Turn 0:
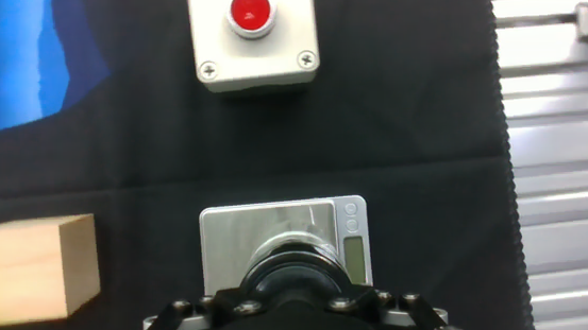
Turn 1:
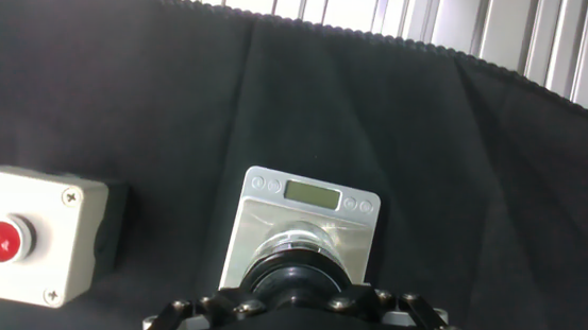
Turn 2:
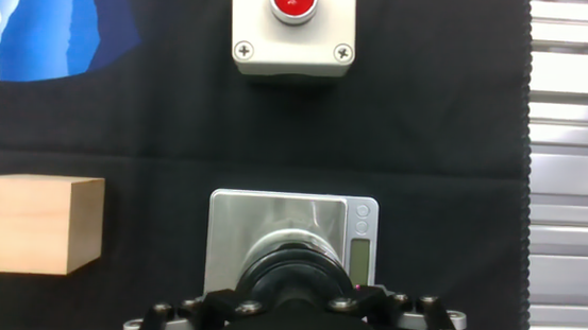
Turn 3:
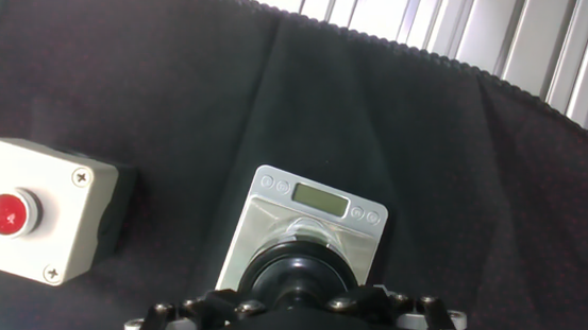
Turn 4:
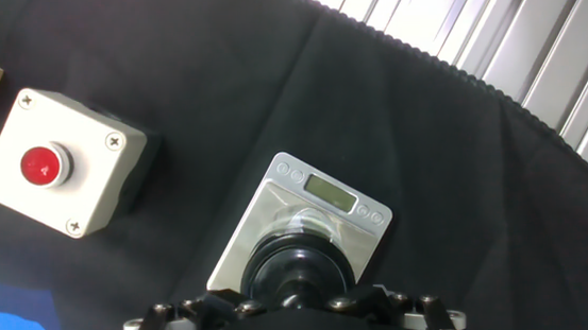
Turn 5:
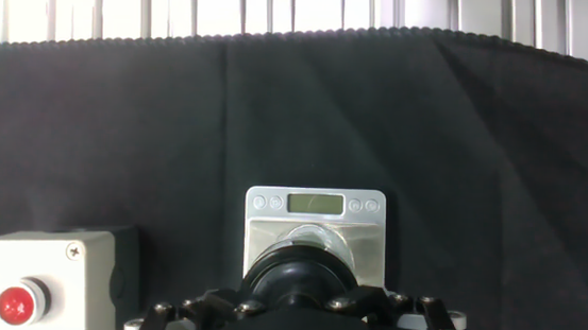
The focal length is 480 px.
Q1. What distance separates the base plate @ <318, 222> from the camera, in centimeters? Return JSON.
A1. {"estimate_cm": 36.1}

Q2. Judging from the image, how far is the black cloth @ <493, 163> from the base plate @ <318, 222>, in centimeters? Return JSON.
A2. {"estimate_cm": 13.8}

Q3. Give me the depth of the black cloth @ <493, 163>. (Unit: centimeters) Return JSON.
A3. {"estimate_cm": 35.8}

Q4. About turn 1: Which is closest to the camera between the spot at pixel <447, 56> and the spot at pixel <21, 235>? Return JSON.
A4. {"estimate": "spot at pixel <21, 235>"}

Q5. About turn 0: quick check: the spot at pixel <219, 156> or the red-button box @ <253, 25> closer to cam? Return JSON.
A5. {"estimate": "red-button box @ <253, 25>"}

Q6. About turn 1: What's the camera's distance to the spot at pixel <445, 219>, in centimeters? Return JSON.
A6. {"estimate_cm": 37.8}

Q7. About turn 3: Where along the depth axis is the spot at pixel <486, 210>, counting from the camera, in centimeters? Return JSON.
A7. {"estimate_cm": 37.7}

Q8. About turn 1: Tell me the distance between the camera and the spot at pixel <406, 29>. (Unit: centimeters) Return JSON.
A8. {"estimate_cm": 38.0}

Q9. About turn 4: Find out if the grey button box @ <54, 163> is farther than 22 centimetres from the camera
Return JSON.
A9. {"estimate": true}

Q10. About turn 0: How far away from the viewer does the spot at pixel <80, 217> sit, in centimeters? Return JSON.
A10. {"estimate_cm": 35.1}

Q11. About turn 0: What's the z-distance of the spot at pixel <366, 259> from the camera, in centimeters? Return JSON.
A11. {"estimate_cm": 37.0}

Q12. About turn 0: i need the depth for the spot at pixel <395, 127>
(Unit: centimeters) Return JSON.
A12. {"estimate_cm": 37.9}

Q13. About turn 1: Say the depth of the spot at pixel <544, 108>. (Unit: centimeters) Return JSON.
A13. {"estimate_cm": 37.6}

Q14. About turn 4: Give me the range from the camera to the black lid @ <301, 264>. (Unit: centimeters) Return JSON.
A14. {"estimate_cm": 23.7}

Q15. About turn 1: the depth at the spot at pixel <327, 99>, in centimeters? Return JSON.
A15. {"estimate_cm": 37.8}

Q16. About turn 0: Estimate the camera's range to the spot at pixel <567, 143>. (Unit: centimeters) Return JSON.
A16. {"estimate_cm": 38.3}

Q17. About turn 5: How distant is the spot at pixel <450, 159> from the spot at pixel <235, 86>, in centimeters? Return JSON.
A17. {"estimate_cm": 17.5}

